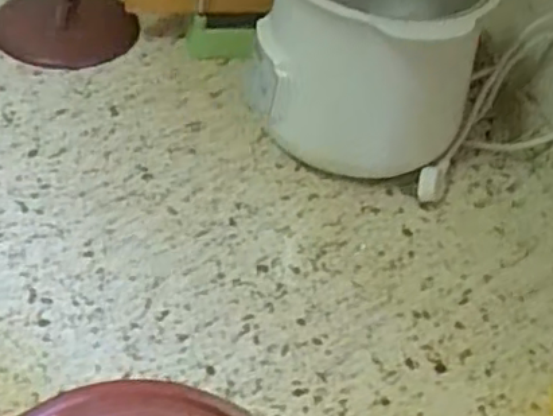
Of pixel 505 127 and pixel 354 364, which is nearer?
pixel 354 364

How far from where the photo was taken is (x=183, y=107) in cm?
85.9

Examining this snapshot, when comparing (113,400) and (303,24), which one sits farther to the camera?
(303,24)

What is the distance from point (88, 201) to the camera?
73.4 centimetres

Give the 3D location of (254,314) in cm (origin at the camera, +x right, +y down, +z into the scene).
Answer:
(-1.8, 8.8, 67.1)

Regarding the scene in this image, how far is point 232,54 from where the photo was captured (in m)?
0.938

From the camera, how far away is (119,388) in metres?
0.450

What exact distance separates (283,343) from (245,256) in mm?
97

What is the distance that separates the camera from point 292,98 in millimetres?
740

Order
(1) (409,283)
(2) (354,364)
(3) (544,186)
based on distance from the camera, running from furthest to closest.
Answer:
(3) (544,186), (1) (409,283), (2) (354,364)

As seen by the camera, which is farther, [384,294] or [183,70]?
[183,70]

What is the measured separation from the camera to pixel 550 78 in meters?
0.839

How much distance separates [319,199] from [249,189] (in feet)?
0.223

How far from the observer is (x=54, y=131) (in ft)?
2.645

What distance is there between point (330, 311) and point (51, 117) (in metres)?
0.360

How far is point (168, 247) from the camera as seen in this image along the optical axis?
2.332ft

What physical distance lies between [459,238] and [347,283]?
0.125m

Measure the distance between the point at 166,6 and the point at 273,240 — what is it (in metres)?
0.344

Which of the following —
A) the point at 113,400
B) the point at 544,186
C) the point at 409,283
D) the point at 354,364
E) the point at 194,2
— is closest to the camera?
the point at 113,400

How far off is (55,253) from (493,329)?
375 millimetres

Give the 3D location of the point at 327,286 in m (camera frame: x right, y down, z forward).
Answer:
(0.044, 0.067, 0.703)

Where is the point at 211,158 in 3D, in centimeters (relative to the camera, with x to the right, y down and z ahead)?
(-6.5, -5.0, 80.5)

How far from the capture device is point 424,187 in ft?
2.603
